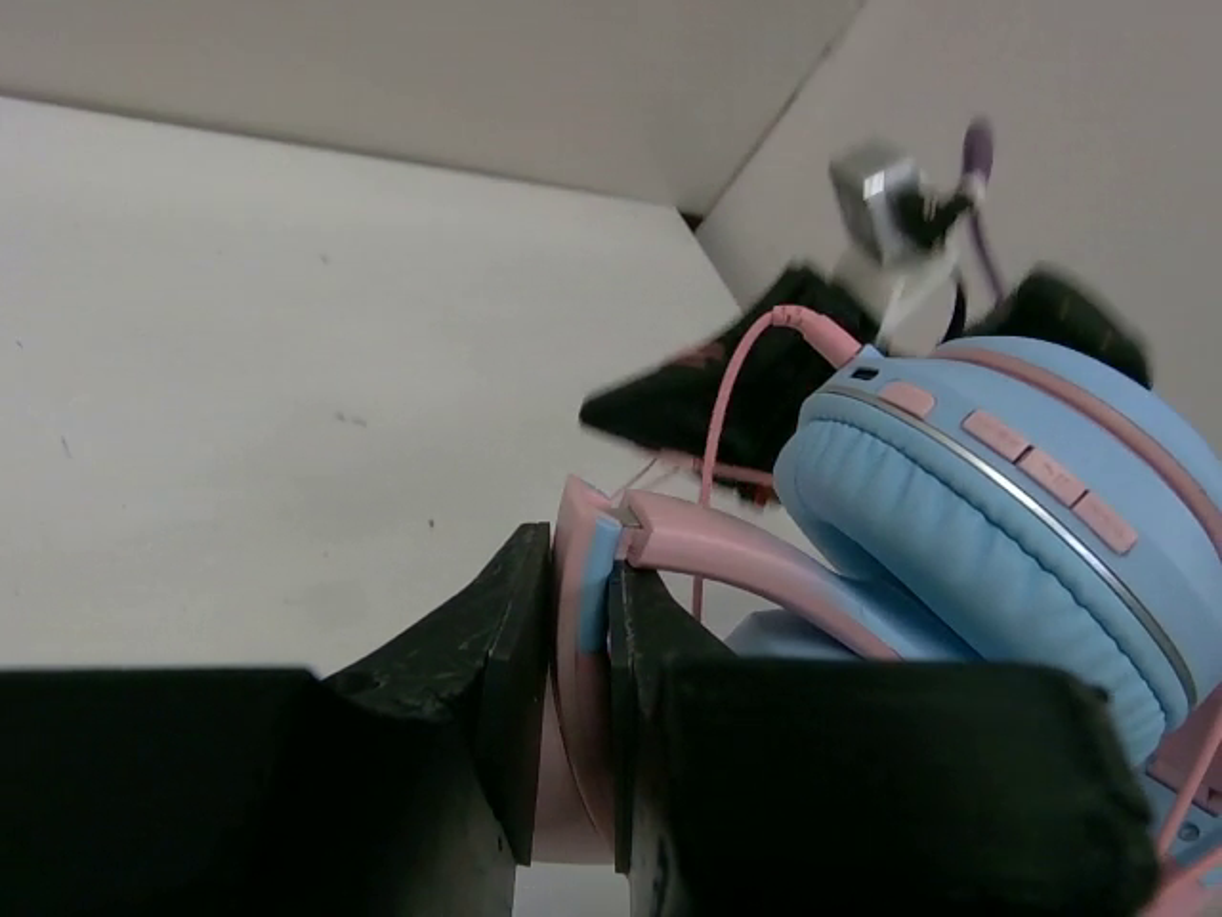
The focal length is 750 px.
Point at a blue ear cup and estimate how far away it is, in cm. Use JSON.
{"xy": [913, 497], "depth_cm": 11.4}
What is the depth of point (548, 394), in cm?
68.2
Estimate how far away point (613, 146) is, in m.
0.875
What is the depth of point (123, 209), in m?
0.551
